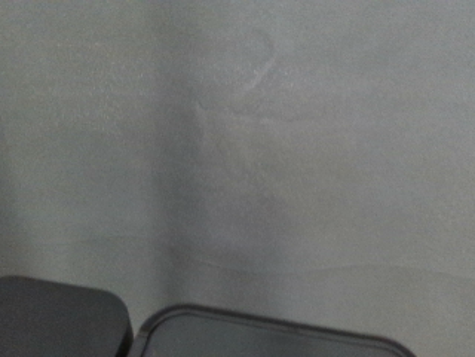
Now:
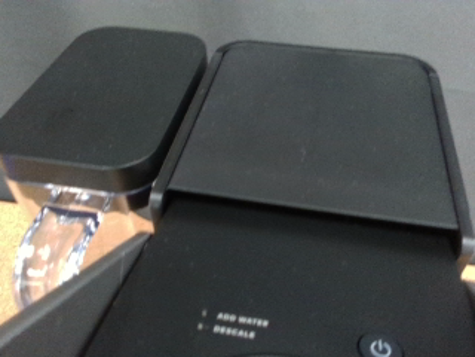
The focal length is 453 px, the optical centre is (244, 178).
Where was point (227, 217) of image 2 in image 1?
out of view
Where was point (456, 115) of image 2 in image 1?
[449, 299]
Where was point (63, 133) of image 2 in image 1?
out of view
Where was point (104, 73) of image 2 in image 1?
out of view
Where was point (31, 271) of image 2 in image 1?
out of view
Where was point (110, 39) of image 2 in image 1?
[6, 302]
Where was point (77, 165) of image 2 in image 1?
out of view
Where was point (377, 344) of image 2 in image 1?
out of view
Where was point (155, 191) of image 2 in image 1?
out of view
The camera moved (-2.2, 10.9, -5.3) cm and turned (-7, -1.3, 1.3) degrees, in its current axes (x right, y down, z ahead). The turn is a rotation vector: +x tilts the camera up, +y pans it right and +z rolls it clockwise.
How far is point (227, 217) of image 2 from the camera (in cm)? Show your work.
Same point in image 1: out of view, so can't triangulate
Depth ≈ 16.7 cm
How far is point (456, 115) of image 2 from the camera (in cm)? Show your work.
Same point in image 1: (449, 299)
Lens distortion: small
Without the rotation = (449, 299) rotated by (7, 1.3, -1.3) degrees = (458, 238)
Parallax in y = 238 - 115 = 123 px
Pixels from centre = 238 - 178 = 60 px
Depth = (focal length * move down - pixels from centre * move ahead) / parallax = (453 * 10.9 - 60 * (-5.3)) / 123 = (4937.7 - (-318)) / 123 = 5255.7 / 123 = 42.7 cm
